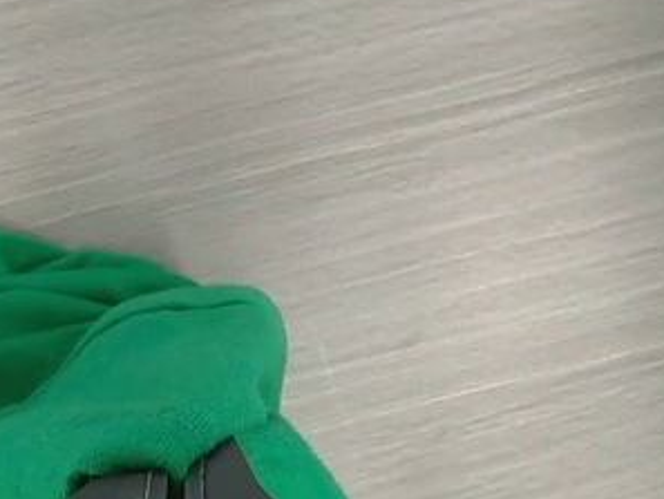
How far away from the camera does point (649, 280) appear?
1.598ft

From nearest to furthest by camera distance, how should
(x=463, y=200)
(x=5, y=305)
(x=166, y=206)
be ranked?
(x=5, y=305) → (x=166, y=206) → (x=463, y=200)

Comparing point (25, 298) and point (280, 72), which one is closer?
point (25, 298)

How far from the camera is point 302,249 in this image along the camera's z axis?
1.460 feet

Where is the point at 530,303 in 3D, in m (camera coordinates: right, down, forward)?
(0.101, 0.029, 0.472)

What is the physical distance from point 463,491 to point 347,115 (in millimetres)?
203

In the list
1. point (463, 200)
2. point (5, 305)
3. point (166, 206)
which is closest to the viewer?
point (5, 305)

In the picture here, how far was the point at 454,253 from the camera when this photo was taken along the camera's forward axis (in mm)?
463

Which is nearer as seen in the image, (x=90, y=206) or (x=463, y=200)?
(x=90, y=206)

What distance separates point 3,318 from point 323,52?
0.670 ft

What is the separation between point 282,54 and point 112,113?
8.9 cm

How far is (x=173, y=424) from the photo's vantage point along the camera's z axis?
0.414 ft

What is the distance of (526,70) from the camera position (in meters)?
0.47

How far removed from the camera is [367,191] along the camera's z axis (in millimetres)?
453

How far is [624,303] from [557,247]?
0.05m

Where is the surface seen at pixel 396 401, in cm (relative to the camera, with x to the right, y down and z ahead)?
(3.2, 7.8, 45.5)

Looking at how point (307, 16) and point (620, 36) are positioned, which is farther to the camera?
point (620, 36)

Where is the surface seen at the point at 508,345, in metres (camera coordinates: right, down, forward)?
(0.090, 0.050, 0.469)

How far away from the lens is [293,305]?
443mm

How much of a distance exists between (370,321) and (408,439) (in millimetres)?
65

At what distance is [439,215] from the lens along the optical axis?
1.514 ft

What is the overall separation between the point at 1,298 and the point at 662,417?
348mm

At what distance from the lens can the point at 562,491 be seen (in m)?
0.47
